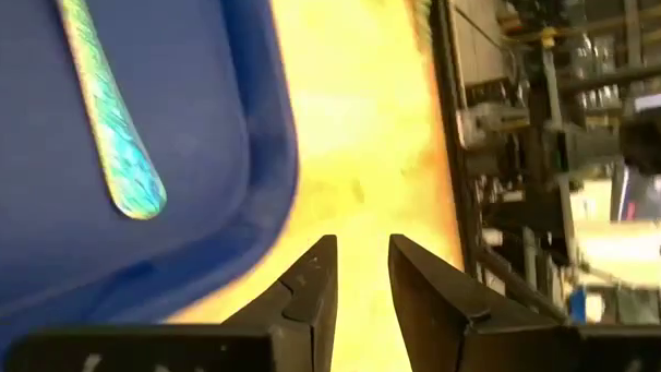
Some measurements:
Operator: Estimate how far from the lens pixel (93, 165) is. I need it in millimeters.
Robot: It's roughly 132 millimeters from the lens.
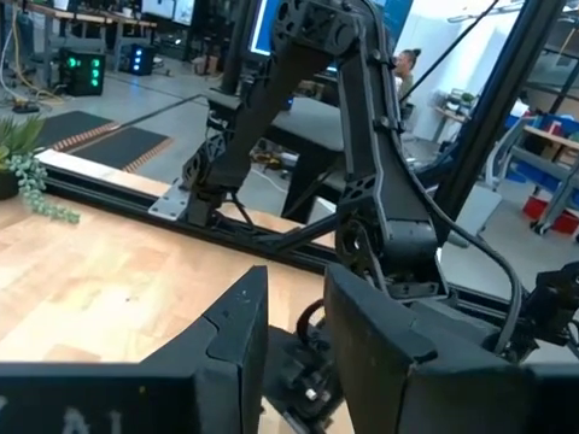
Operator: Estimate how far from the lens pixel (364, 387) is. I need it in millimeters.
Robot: It's roughly 77 millimeters from the lens.
